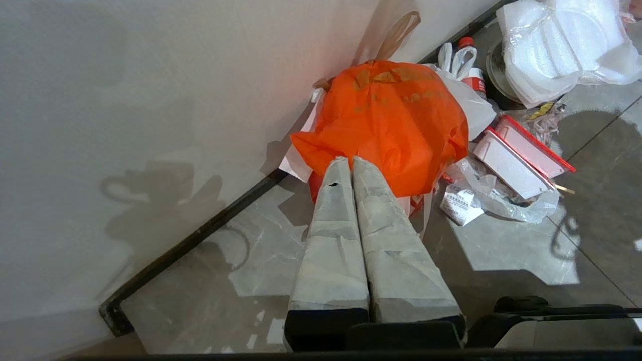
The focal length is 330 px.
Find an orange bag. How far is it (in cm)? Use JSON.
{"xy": [386, 120], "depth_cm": 41.8}
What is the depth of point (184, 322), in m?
0.646
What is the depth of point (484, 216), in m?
0.695
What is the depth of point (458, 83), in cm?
62.0
